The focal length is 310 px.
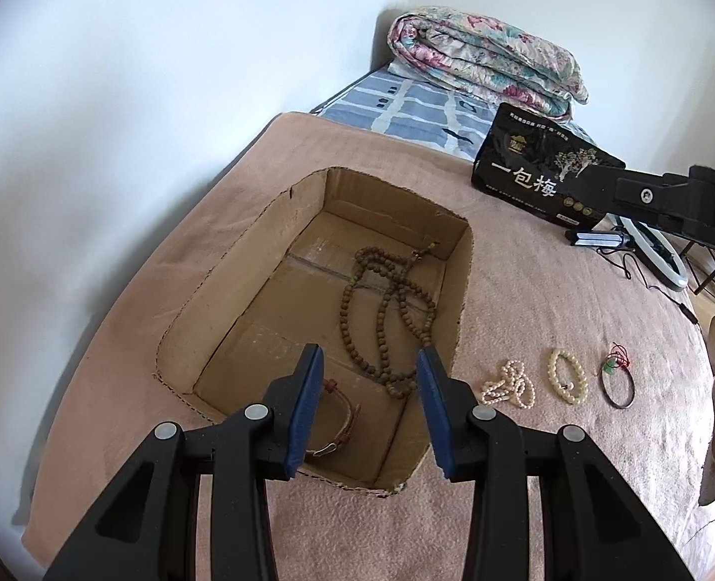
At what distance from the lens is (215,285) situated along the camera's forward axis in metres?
0.210

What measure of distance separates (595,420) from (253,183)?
495mm

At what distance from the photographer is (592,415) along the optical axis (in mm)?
235

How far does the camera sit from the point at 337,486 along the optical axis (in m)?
0.139

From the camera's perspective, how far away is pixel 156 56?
0.609 feet

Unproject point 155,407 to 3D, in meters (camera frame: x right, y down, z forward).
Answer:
(-0.162, 0.096, 0.197)

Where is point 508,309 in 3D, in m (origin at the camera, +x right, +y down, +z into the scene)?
(0.164, 0.022, 0.308)

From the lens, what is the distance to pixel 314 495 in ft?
0.605

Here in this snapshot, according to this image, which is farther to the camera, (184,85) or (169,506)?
(184,85)

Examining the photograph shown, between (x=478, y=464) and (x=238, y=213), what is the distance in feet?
1.130

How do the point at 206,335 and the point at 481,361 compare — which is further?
the point at 481,361

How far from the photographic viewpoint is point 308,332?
255mm

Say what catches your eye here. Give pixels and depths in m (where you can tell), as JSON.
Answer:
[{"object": "cardboard box", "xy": [247, 265], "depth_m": 0.245}, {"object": "bangle", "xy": [618, 385]}]

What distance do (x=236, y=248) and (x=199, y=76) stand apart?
235mm

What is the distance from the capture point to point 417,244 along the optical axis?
33.0cm

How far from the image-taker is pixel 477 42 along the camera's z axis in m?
0.707

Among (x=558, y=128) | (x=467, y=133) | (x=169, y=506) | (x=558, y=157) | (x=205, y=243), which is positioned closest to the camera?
(x=169, y=506)

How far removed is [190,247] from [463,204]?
1.182 ft
